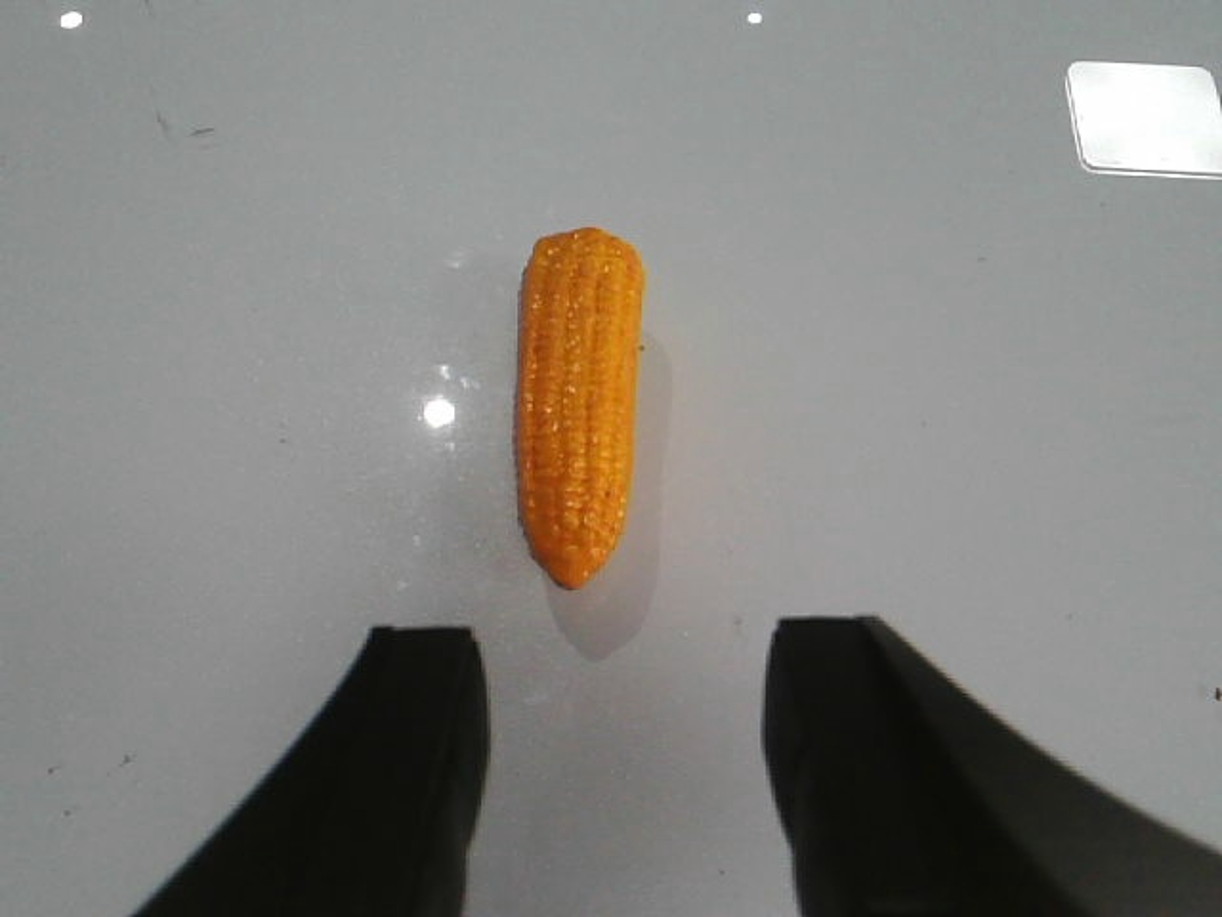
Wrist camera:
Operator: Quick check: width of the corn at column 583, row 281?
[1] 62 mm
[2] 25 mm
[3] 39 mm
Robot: [3] 39 mm
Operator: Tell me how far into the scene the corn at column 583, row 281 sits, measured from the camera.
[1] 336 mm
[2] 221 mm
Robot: [1] 336 mm
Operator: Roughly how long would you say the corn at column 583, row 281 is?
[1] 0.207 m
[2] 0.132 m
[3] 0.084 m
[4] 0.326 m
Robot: [2] 0.132 m
